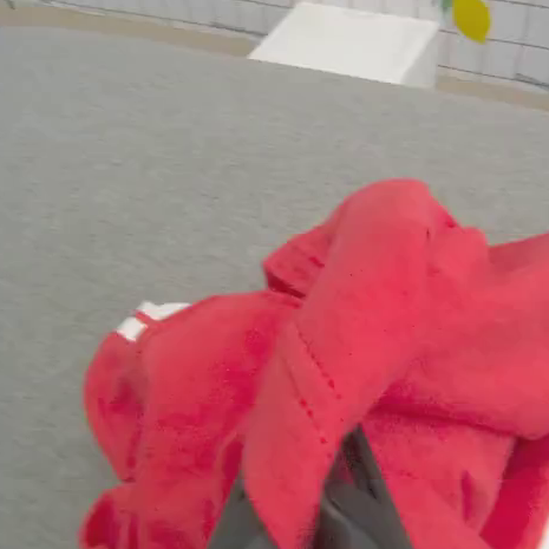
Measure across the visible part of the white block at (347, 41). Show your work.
Real span ≈ 23.7 cm
Opposite edges: (272, 30), (437, 56)
Apparent span = sqrt((437 - 272)^2 + (56 - 30)^2) = 167 px
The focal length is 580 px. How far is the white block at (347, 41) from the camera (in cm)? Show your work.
Distance = focal length * real span / apparent span = 580 * 23.7 / 167 = 82.3 cm
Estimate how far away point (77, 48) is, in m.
0.435
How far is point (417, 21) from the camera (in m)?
0.798
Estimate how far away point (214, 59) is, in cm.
40.0
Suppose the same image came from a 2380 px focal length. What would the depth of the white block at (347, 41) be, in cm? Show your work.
Distance = focal length * real span / apparent span = 2380 * 23.7 / 167 = 337.8 cm
